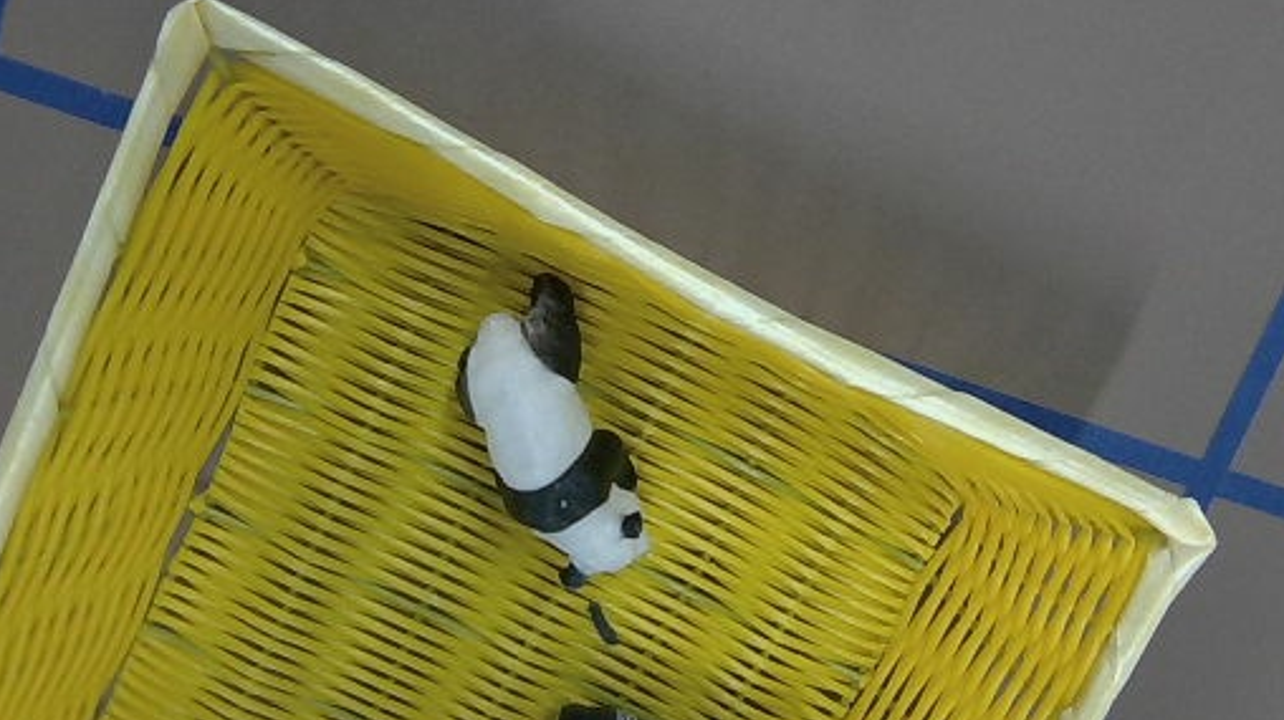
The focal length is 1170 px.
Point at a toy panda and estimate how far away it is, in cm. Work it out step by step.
Location: (569, 481)
Edges: (505, 314), (596, 572)
Size in pixels = √((596 - 505)² + (572 - 314)²) = 274 px
Actual size ≈ 7.7 cm
Distance from the camera = focal length × actual size / size in pixels = 1170 × 7.7 / 274 = 32.9 cm
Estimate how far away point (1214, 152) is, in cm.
35.8
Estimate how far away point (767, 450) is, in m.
0.366
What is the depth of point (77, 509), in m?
0.315
